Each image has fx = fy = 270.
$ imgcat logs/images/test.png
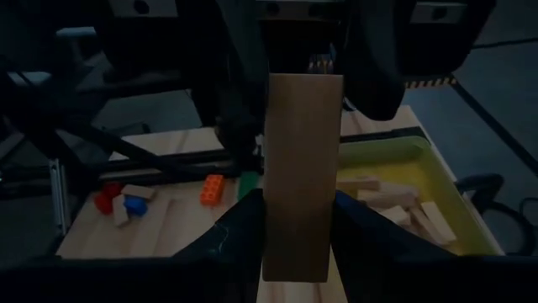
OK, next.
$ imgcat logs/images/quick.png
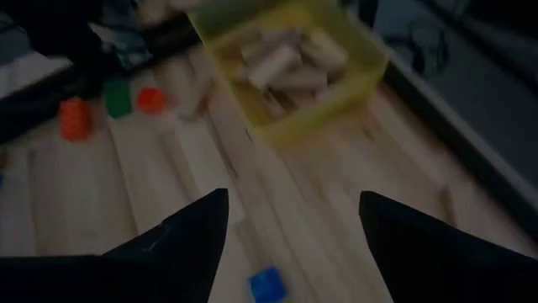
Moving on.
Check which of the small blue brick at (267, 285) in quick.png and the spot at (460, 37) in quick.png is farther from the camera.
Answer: That's the spot at (460, 37) in quick.png.
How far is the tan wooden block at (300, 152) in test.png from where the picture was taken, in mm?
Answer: Approximately 92 mm.
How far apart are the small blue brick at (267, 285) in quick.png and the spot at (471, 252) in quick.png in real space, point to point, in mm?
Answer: Somewhere around 259 mm.
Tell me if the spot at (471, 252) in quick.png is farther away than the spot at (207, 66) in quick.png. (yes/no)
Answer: No.
